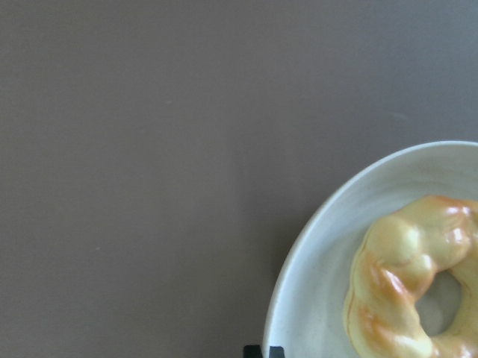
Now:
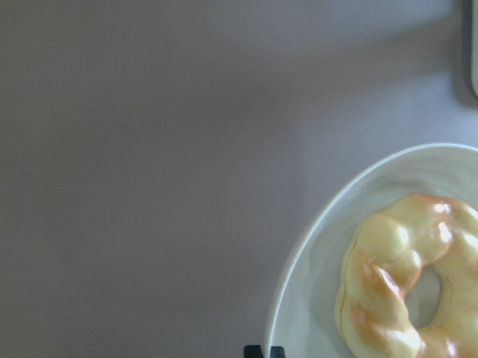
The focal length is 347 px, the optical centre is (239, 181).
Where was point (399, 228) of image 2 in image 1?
moved
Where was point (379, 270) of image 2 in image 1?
moved
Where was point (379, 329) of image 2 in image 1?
moved
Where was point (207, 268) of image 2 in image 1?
out of view
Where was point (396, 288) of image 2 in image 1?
moved
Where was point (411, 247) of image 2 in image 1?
moved
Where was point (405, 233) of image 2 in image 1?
moved
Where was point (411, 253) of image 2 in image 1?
moved
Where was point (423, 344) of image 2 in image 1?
moved
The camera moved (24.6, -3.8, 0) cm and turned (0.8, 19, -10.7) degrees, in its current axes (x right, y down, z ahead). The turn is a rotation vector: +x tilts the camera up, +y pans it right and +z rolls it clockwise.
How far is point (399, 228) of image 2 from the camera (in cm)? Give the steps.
Same point in image 1: it moved, so can't triangulate
Depth: about 17.5 cm
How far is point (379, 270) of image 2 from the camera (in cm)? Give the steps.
Same point in image 1: it moved, so can't triangulate
Depth: about 17.4 cm
